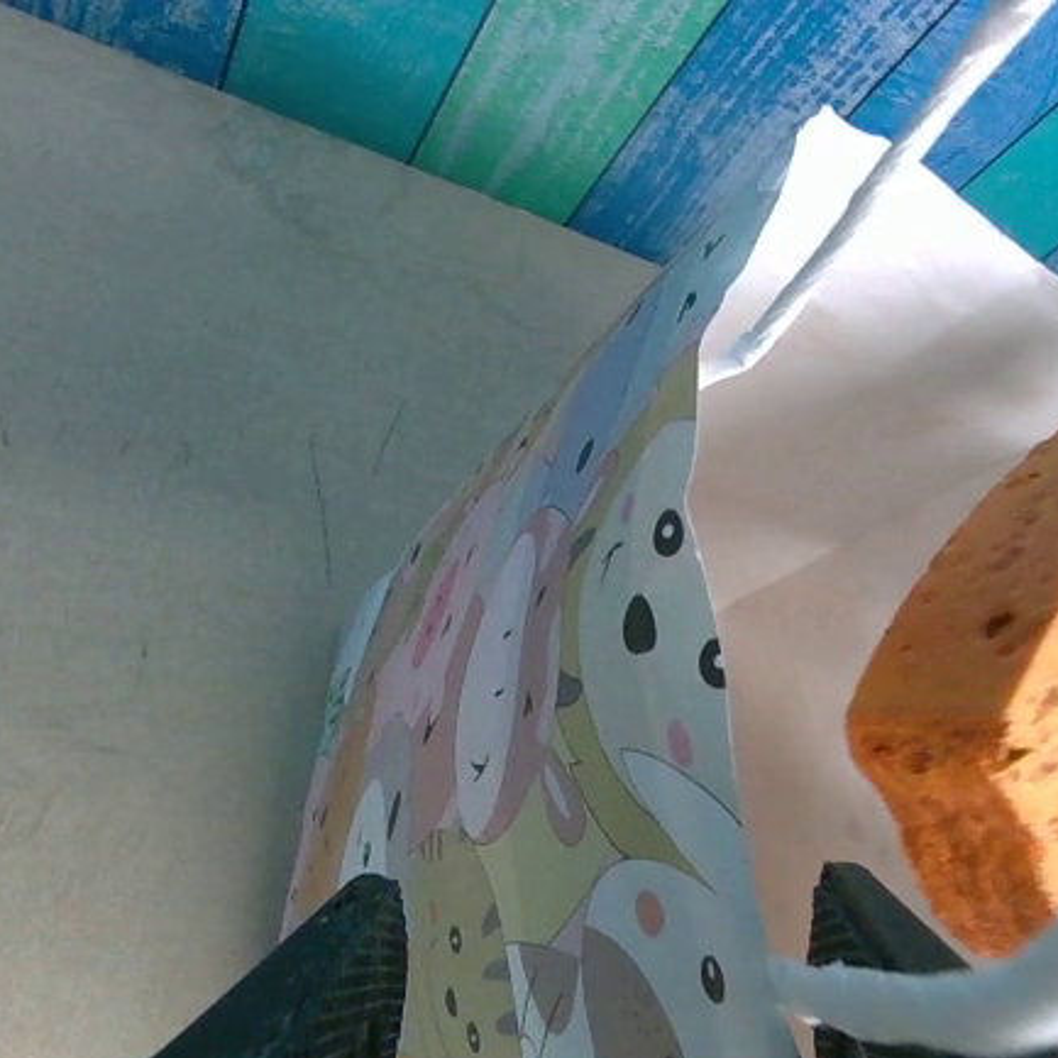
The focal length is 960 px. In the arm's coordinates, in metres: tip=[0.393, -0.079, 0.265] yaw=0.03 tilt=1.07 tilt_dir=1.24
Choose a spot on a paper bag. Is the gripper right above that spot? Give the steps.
Paper bag: at (531, 758)
Going straight down, the gripper lands at: (159, 1038)
Error right in the image ~ 0.006 m
Error up in the image ~ 0.026 m
Image right, in the arm's axes = (cos(yaw), sin(yaw)) = (cos(0.03), sin(0.03)) = (1.000, 0.030)
Image up, in the arm's axes = (-sin(yaw), cos(yaw)) = (-0.030, 1.000)
Move = error right * image right + error up * image up = 0.006 * (1.000, 0.030) + 0.026 * (-0.030, 1.000) = (0.005, 0.026) m
Target = tip + move = (0.393, -0.079) + (0.005, 0.026) = (0.398, -0.053) m
Distance to move = sqrt(0.005**2 + 0.026**2) = 0.026 m
Lined up (within 0.02 m)? 0.026 >= 0.02, so no
